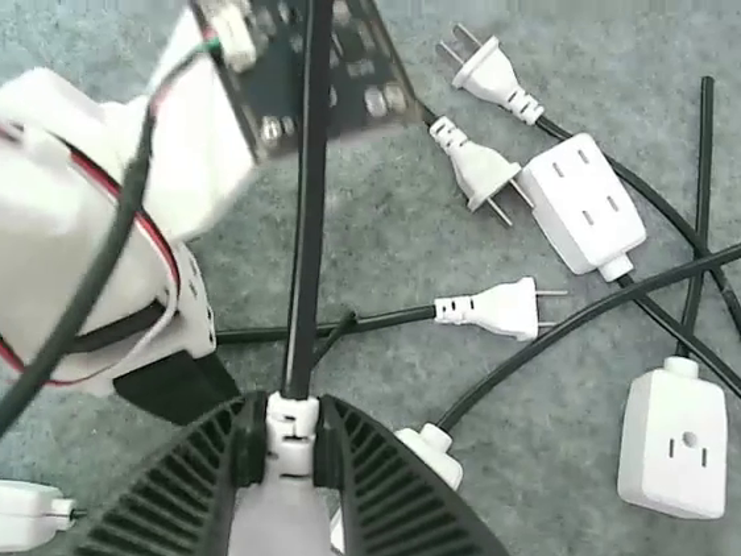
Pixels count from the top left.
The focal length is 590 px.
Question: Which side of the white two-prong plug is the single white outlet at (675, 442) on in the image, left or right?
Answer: right

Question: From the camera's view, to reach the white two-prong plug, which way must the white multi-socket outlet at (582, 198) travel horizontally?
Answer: left

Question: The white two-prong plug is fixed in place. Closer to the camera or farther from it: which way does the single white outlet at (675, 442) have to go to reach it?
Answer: closer

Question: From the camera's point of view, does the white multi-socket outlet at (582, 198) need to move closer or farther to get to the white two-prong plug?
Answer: closer

